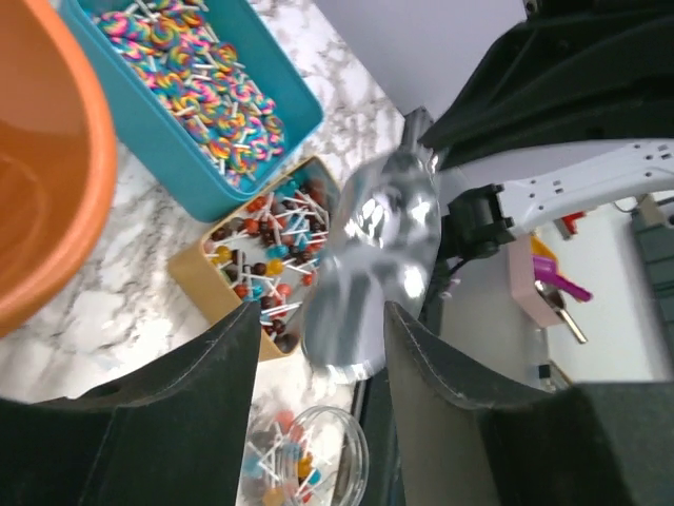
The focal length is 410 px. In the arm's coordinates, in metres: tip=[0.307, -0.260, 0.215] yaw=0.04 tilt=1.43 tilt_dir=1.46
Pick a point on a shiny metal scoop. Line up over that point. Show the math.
Shiny metal scoop: at (380, 252)
Where the gripper would land: (117, 384)
Gap right in the image ≈ 0.020 m
Gap up in the image ≈ 0.027 m
Image right, in the arm's axes = (cos(yaw), sin(yaw)) = (cos(0.04), sin(0.04)) = (0.999, 0.040)
Image up, in the arm's axes = (-sin(yaw), cos(yaw)) = (-0.040, 0.999)
Move = gap right × image right + gap up × image up = 0.020 × (0.999, 0.040) + 0.027 × (-0.040, 0.999) = (0.019, 0.028) m
Goal = tip + move = (0.307, -0.260) + (0.019, 0.028) = (0.326, -0.232) m
Length of the move = √(0.019² + 0.028²) = 0.034 m
Lined up before moving (within 0.02 m)? 0.034 ≥ 0.02, so no
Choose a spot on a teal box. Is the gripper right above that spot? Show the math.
Teal box: at (155, 137)
Where the gripper would land: (117, 384)
Gap right in the image ≈ -0.029 m (measured parallel to the ground, though from here the point appears right of the landing spot)
Gap up in the image ≈ 0.170 m
Image right, in the arm's axes = (cos(yaw), sin(yaw)) = (cos(0.04), sin(0.04)) = (0.999, 0.040)
Image up, in the arm's axes = (-sin(yaw), cos(yaw)) = (-0.040, 0.999)
Move = gap right × image right + gap up × image up = -0.029 × (0.999, 0.040) + 0.170 × (-0.040, 0.999) = (-0.036, 0.169) m
Goal = tip + move = (0.307, -0.260) + (-0.036, 0.169) = (0.271, -0.091) m
Length of the move = √((-0.036)² + 0.169²) = 0.173 m
Lined up (within 0.02 m)? 0.173 ≥ 0.02, so no
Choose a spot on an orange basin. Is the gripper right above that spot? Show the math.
Orange basin: at (57, 134)
Where the gripper would land: (117, 384)
Gap right in the image ≈ -0.090 m
Gap up in the image ≈ 0.055 m
Image right, in the arm's axes = (cos(yaw), sin(yaw)) = (cos(0.04), sin(0.04)) = (0.999, 0.040)
Image up, in the arm's axes = (-sin(yaw), cos(yaw)) = (-0.040, 0.999)
Move = gap right × image right + gap up × image up = -0.090 × (0.999, 0.040) + 0.055 × (-0.040, 0.999) = (-0.092, 0.051) m
Goal = tip + move = (0.307, -0.260) + (-0.092, 0.051) = (0.215, -0.209) m
Length of the move = √((-0.092)² + 0.051²) = 0.105 m
Lined up (within 0.02 m)? 0.105 ≥ 0.02, so no
